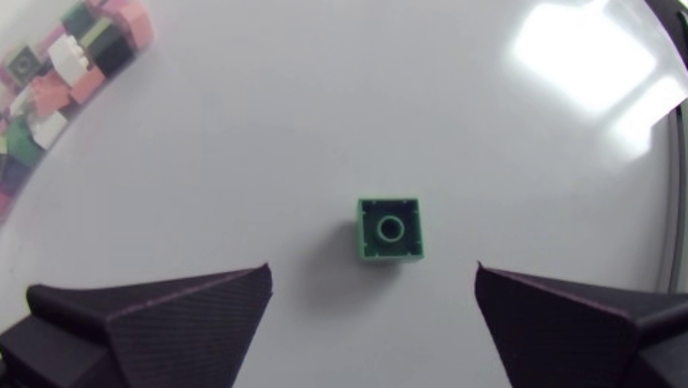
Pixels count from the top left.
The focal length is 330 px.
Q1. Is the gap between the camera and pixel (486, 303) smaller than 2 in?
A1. No.

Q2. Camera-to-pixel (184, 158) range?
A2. I'd estimate 7.6 in.

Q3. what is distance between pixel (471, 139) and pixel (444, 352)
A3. Somewhere around 5.4 in.

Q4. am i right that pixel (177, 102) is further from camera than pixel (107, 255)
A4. Yes.

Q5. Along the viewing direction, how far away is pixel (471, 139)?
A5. 8.1 in or so.

